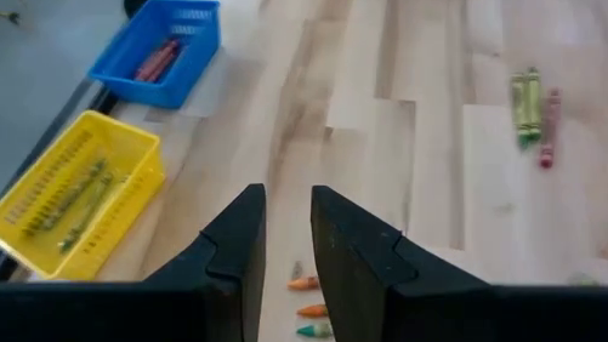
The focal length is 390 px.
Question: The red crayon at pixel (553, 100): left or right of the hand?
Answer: Right!

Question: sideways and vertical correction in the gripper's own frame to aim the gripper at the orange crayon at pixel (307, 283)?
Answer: 3.3 cm right, 16.9 cm down.

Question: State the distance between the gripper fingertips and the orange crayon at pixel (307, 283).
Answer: About 23.7 cm.

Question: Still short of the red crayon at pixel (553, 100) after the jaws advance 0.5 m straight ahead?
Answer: nope

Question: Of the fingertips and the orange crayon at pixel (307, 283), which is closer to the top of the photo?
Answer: The fingertips.

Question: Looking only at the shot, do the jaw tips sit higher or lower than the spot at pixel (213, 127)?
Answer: Lower.

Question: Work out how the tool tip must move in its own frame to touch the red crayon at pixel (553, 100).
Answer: 27.4 cm right, 4.1 cm down, 26.2 cm forward.

